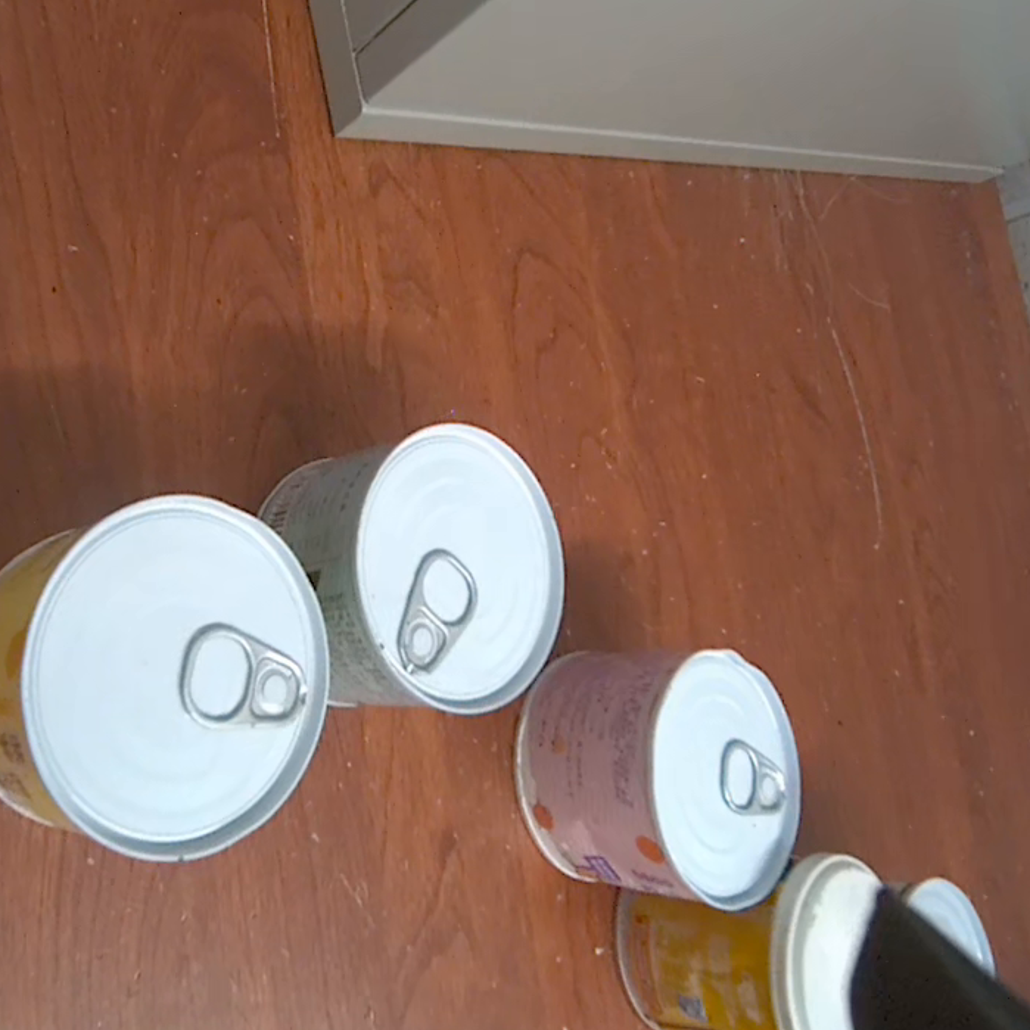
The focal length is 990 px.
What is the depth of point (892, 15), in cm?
37.0
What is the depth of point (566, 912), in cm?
35.2
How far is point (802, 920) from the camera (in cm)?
31.2
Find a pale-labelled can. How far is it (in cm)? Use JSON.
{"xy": [653, 762], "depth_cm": 30.5}
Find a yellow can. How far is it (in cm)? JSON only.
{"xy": [733, 983], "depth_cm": 32.1}
